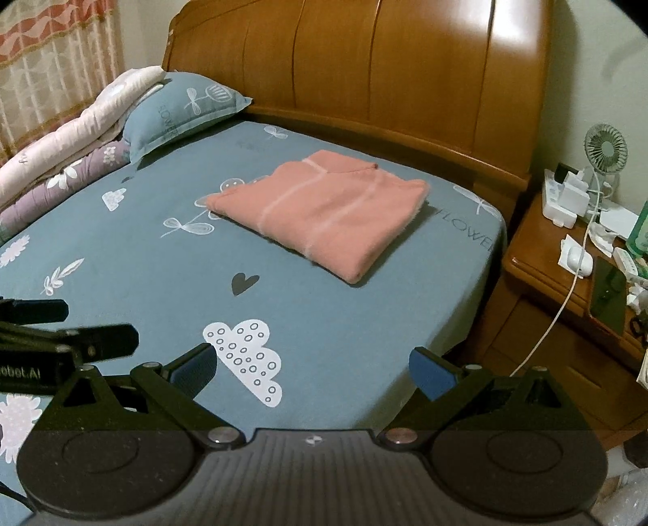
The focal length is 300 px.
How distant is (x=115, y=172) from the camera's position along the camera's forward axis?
767 millimetres

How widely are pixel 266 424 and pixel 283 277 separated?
0.194 meters

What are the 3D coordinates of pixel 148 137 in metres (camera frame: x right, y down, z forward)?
(-0.500, -0.425, 0.733)

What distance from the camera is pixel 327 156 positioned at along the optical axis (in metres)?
0.538

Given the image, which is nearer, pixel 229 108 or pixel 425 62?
pixel 425 62

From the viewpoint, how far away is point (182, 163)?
28.61 inches

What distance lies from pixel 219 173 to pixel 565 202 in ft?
2.407

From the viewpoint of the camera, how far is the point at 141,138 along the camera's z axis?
0.727 meters

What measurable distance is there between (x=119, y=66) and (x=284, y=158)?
2.200 m

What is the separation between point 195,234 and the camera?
490 millimetres

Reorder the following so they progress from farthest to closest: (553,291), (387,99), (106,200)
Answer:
1. (106,200)
2. (387,99)
3. (553,291)

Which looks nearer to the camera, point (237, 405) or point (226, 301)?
point (237, 405)

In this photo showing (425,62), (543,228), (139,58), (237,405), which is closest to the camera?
(237,405)

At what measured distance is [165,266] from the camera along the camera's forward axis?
1.430ft

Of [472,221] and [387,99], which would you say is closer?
[472,221]

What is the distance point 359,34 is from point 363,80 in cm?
12.2

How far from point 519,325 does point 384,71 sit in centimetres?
57.3

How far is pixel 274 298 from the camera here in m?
0.376

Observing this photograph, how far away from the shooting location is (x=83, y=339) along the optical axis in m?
0.111

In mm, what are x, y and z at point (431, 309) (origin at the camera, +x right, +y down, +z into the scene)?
(143, 38, 350)

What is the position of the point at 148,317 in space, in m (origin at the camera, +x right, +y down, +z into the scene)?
(-0.229, 0.052, 0.367)

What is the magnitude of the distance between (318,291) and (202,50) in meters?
1.243

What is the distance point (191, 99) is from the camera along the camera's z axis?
78.1 centimetres
